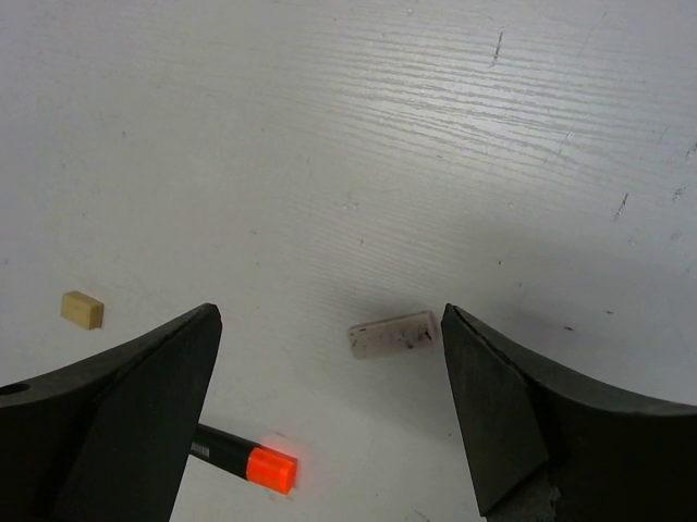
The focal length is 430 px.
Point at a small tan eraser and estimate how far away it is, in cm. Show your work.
Location: (83, 310)
Edge pixels: (62, 300), (101, 320)
Size in the image = sqrt((101 - 62)^2 + (320 - 300)^2) = 44 px
Actual size ≈ 3.6 cm
Depth = focal length * actual size / size in the image = 430 * 3.6 / 44 = 35.2 cm
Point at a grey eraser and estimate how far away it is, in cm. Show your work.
Location: (383, 337)
Edge pixels: (390, 319), (397, 352)
Size in the image = sqrt((397 - 390)^2 + (352 - 319)^2) = 34 px
Actual size ≈ 2.1 cm
Depth = focal length * actual size / size in the image = 430 * 2.1 / 34 = 26.6 cm
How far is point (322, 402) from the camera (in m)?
0.296
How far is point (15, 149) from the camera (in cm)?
35.5
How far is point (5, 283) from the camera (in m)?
0.391
